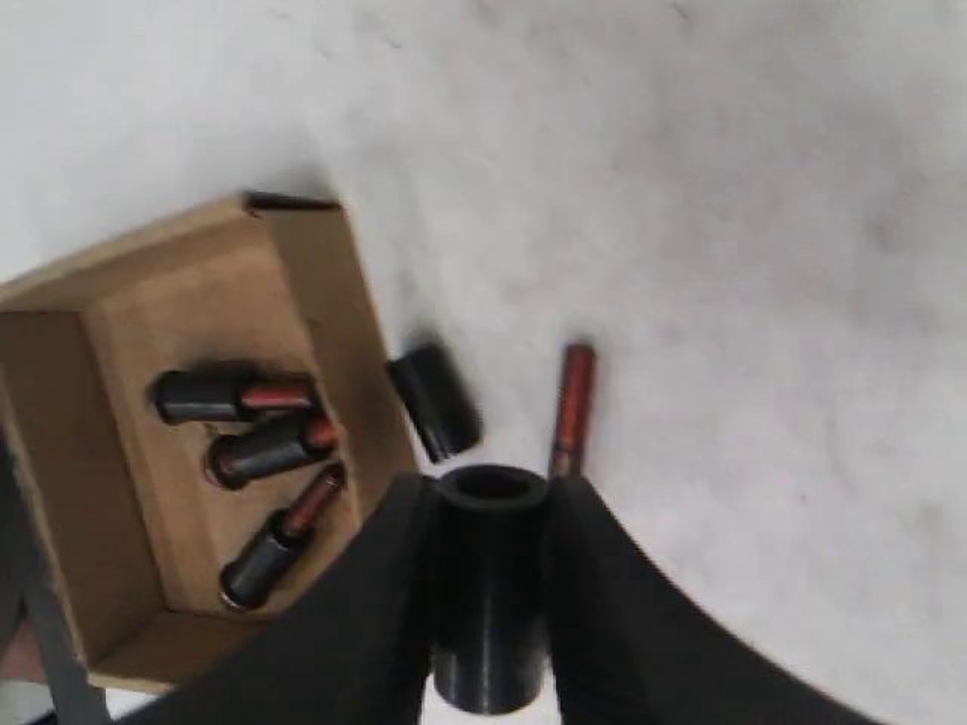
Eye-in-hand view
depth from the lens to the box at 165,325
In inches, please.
11.4 inches
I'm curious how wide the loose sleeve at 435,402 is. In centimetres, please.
1.9 centimetres
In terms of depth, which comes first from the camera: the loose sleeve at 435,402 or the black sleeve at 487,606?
the black sleeve
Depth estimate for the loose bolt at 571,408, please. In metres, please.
0.209 metres
